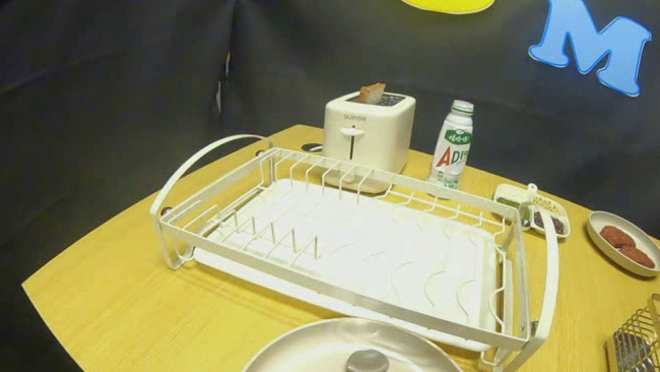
I want to know how far the white toaster at pixel (369, 129) is from the camera. Use centimetres. Spell it out.
=> Forty-eight centimetres
how far away is the surface at (583, 228) from the small bottle at pixel (453, 144)
Use centimetres. Spell it out.
=> Thirty-six centimetres
Tell me how much more distant the surface at (581, 157) is than the small bottle at pixel (453, 144). Use centimetres. Spell it out.
=> Eighteen centimetres
